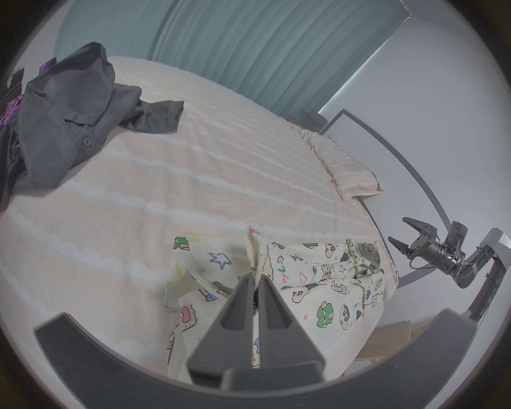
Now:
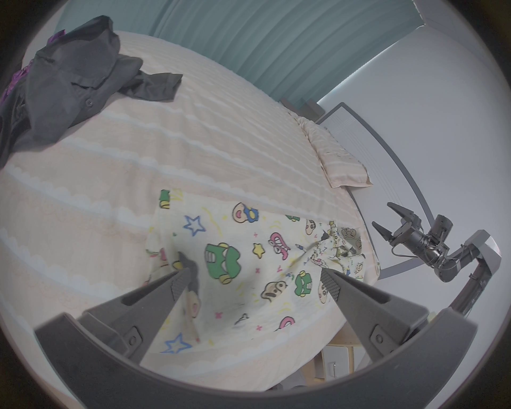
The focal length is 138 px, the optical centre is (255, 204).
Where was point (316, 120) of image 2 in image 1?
[319, 130]
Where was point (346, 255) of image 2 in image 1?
[365, 273]
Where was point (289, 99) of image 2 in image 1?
[290, 112]
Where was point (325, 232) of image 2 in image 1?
[344, 252]
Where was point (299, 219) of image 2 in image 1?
[316, 244]
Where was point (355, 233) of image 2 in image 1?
[373, 248]
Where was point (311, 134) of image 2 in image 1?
[317, 146]
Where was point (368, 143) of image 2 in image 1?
[375, 149]
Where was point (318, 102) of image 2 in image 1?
[319, 112]
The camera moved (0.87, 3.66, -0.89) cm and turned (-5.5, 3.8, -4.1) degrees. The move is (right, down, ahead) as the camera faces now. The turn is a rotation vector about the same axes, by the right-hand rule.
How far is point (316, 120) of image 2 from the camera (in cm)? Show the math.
Match in image 1: (319, 130)
Lens distortion: too large to triangulate
Depth: about 125.7 cm
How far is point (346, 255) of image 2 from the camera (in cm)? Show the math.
Match in image 1: (365, 273)
Lens distortion: too large to triangulate
Depth: about 35.7 cm
